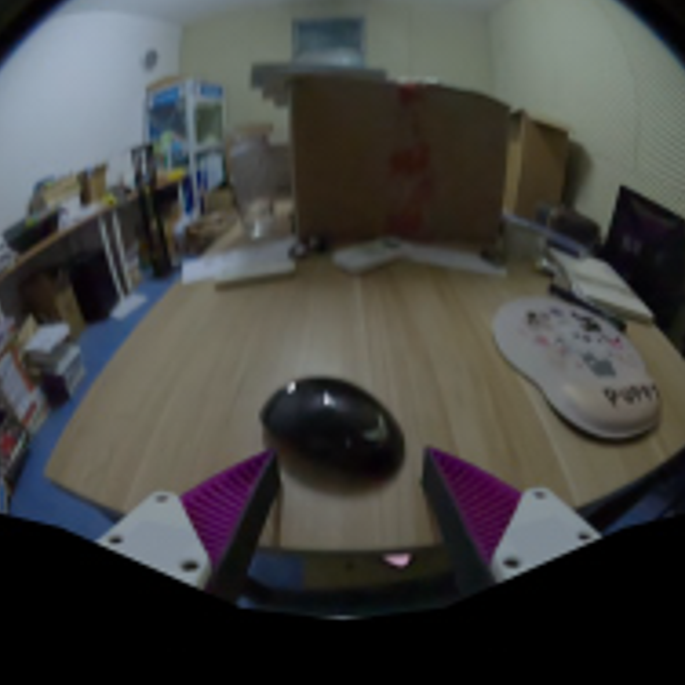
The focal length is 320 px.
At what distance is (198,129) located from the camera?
2644mm

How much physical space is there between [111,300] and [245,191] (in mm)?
1906

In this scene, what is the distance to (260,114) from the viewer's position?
3.03m

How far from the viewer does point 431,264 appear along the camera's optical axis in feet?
1.61

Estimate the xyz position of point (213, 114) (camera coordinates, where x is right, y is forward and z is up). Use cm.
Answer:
(-153.2, 279.1, 265.9)

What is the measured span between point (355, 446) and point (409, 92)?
551mm

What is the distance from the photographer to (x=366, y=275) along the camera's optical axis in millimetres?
454

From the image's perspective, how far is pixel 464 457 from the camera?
0.21m

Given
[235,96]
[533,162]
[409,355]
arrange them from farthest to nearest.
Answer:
[235,96], [533,162], [409,355]

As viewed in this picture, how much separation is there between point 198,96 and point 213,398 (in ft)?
12.46

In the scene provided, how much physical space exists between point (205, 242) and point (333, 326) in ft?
8.46

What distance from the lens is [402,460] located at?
206mm

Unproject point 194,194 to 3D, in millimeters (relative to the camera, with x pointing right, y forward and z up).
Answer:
(-1513, 2754, 1494)

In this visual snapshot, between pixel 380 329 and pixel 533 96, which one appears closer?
pixel 380 329

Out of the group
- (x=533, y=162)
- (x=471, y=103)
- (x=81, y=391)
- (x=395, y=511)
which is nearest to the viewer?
(x=395, y=511)

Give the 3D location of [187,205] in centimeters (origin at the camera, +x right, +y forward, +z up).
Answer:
(-158.3, 275.8, 137.8)

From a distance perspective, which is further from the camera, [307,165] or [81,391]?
[81,391]

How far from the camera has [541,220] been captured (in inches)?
64.49

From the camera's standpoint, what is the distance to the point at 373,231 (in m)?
0.57

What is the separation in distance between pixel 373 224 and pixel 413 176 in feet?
0.38

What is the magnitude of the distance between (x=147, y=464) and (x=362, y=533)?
0.16m

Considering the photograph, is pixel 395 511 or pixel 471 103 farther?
pixel 471 103

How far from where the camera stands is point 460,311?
1.207 ft
